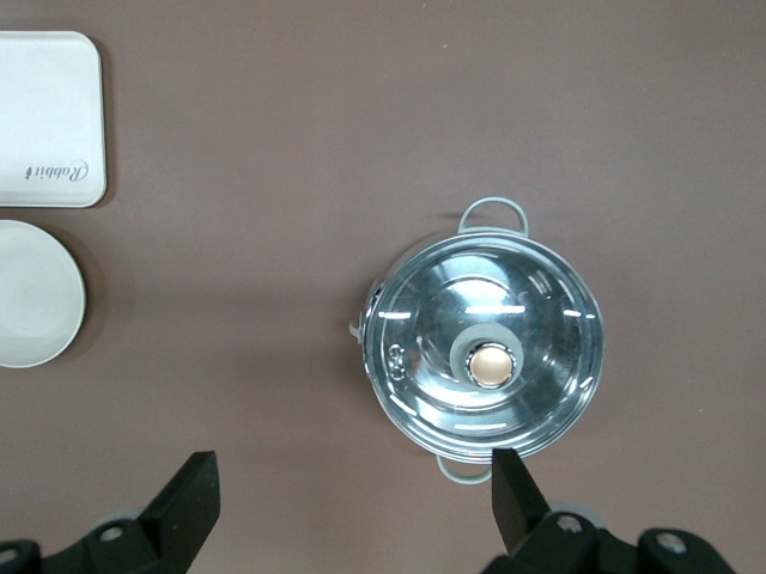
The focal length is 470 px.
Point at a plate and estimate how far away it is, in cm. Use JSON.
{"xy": [30, 294], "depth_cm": 63.3}
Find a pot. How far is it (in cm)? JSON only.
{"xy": [486, 359], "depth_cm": 43.7}
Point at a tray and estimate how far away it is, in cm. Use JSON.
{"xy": [48, 120], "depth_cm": 60.6}
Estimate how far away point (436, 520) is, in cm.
63.5
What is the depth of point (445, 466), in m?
0.620
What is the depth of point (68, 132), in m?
0.606
